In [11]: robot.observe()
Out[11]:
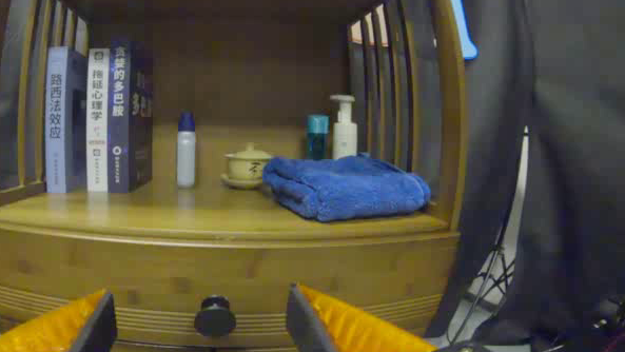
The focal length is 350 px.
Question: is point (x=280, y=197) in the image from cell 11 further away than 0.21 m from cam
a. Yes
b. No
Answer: a

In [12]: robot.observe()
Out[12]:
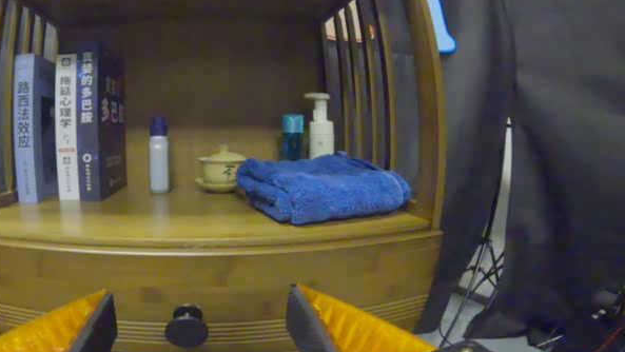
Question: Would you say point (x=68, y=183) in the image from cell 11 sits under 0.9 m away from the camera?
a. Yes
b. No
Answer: a

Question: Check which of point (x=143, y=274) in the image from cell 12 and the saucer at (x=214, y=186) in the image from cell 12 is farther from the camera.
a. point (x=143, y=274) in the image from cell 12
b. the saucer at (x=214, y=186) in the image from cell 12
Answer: b

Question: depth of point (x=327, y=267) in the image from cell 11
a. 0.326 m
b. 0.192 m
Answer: a

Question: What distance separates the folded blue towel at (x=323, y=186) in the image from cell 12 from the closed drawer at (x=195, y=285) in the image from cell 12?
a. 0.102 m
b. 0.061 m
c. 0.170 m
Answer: c

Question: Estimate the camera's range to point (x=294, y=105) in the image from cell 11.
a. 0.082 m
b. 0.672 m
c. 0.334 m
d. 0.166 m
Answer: b

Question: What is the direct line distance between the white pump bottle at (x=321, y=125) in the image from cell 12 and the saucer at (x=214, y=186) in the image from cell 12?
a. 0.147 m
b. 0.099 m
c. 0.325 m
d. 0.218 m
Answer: d

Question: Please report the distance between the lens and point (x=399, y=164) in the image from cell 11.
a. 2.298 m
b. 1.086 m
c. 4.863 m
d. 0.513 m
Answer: d

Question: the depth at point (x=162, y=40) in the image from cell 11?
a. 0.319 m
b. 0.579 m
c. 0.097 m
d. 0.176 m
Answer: b

